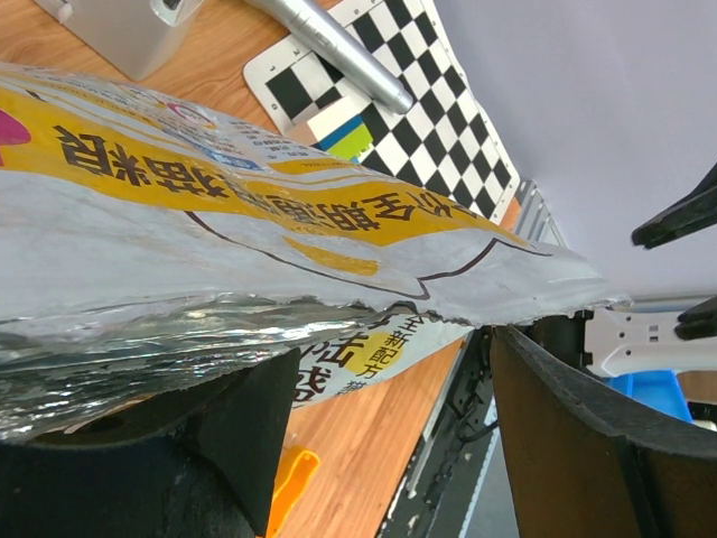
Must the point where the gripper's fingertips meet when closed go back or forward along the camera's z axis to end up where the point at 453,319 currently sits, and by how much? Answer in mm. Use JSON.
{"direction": "back", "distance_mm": 44}

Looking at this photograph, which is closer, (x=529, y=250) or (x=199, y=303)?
(x=199, y=303)

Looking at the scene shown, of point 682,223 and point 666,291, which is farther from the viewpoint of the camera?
point 666,291

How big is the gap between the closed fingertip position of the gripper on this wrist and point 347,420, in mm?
319

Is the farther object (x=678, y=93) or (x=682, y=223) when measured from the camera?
(x=678, y=93)

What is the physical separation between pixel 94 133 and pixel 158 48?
261 mm

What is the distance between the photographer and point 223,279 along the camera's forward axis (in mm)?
78

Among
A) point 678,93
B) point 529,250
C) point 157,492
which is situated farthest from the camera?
point 678,93

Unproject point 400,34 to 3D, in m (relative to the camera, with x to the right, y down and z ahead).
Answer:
(0.050, -0.277, 0.569)

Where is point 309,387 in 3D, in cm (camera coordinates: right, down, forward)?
(-2.0, 4.9, 20.1)

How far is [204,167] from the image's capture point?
0.390 ft

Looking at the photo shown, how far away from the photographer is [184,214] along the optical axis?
0.092 meters

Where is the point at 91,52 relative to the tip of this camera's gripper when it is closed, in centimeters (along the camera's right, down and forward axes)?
(-18.7, -16.2, 18.6)

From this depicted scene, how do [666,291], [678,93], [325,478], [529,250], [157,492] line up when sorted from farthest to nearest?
[666,291], [678,93], [325,478], [529,250], [157,492]

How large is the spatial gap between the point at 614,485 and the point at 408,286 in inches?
2.29

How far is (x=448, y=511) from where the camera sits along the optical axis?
52.2cm

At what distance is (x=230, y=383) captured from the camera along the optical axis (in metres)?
0.095

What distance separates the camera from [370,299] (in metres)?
0.093

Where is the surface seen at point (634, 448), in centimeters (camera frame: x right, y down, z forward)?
(3.5, 2.3, 5.9)

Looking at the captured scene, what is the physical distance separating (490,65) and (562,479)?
687 mm

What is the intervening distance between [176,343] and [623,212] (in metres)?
0.799

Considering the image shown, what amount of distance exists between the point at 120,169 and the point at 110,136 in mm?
16

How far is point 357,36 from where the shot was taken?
0.516m

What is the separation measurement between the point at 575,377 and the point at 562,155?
0.699 m

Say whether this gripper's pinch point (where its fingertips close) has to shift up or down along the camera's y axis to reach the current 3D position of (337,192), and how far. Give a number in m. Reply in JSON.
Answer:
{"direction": "up", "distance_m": 0.043}

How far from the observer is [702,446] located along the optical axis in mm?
58

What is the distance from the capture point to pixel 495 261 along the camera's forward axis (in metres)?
0.147
